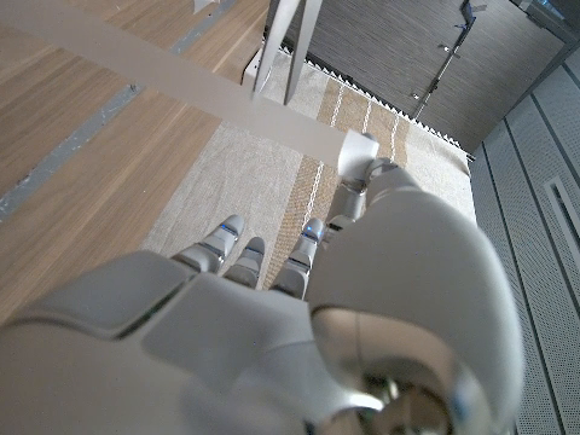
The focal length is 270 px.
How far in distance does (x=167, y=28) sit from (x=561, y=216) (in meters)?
1.792

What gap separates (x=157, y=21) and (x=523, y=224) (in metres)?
1.895

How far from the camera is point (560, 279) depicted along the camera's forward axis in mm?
1129

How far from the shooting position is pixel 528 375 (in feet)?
3.592

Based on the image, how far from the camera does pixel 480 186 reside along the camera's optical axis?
6.306 ft

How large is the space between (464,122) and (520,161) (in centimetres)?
51.0

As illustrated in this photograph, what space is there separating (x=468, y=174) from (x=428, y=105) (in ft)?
4.050

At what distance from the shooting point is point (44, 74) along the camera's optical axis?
22.3 centimetres

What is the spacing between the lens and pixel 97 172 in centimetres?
32.3

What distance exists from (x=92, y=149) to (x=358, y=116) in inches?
31.59

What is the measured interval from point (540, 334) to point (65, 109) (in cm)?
171.1

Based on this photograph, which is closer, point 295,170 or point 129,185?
point 129,185

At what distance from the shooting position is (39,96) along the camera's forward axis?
0.226 metres

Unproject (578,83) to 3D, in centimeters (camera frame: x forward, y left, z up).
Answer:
(144.1, -171.8, 73.7)

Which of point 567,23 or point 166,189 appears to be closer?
point 166,189

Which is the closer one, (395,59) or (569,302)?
(569,302)

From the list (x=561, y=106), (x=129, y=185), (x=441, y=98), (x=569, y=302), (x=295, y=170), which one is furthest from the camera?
(x=441, y=98)

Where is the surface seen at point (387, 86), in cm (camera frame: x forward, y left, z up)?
(193.5, -72.2, 88.9)

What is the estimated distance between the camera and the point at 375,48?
1.820 m

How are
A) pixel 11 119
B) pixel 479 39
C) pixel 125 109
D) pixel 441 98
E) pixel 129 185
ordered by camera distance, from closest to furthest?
pixel 11 119
pixel 125 109
pixel 129 185
pixel 479 39
pixel 441 98

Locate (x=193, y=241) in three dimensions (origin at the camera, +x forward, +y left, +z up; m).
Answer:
(0.546, 0.182, -0.043)

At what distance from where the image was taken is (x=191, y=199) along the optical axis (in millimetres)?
590

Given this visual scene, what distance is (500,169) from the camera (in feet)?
5.838
